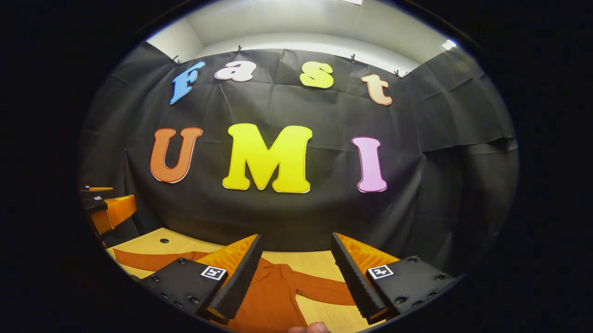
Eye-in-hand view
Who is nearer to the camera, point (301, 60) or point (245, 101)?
point (245, 101)
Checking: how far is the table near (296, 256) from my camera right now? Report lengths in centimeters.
~57.6 cm
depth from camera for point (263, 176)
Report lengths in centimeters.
~56.6 cm
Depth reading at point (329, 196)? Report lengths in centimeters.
~59.4 cm
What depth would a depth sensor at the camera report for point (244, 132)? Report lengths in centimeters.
~57.7 cm
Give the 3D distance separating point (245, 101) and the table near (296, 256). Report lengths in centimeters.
~85.1 cm
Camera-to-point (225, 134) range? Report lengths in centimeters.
~56.9 cm
